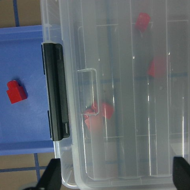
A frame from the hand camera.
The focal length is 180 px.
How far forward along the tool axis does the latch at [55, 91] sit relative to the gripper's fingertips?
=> 6.5 in from the fingertips.
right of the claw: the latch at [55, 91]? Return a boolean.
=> false
